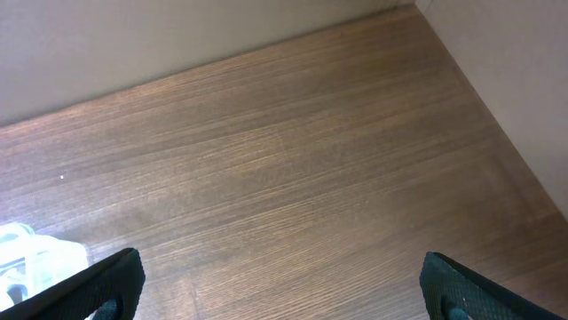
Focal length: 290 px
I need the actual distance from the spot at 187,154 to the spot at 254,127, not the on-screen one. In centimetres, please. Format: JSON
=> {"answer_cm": 10.1}
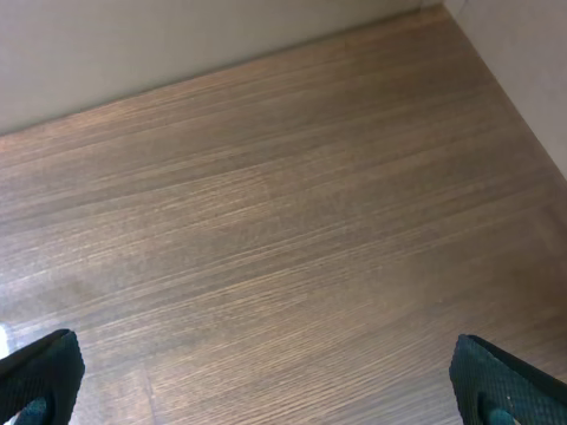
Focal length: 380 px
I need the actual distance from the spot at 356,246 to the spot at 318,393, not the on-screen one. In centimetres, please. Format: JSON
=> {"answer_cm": 14.6}
